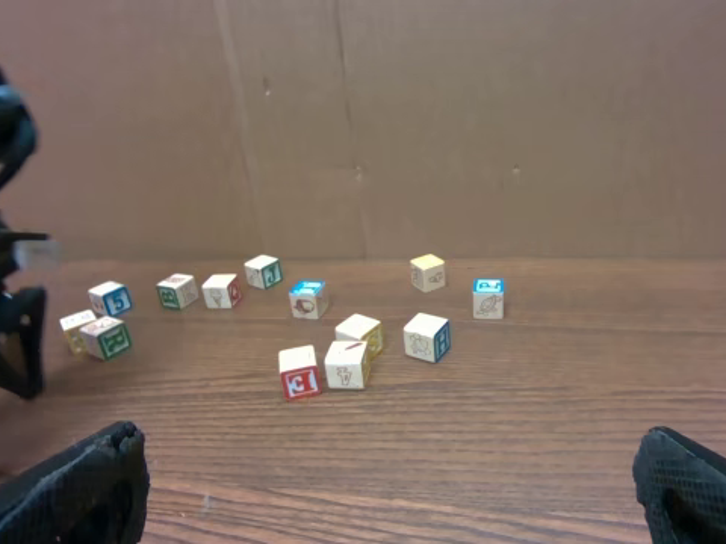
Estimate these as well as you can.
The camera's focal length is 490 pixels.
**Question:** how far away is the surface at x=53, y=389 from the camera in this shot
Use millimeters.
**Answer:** 466 mm

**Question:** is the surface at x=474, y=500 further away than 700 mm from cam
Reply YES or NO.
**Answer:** NO

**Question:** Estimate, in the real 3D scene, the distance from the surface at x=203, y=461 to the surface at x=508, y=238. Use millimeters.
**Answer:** 414 mm

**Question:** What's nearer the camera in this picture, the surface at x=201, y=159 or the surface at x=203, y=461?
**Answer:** the surface at x=203, y=461

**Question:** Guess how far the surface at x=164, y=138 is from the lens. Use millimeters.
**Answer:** 648 mm

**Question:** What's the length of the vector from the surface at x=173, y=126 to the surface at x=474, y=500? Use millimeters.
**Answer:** 561 mm

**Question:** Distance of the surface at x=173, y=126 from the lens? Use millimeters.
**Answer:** 636 mm

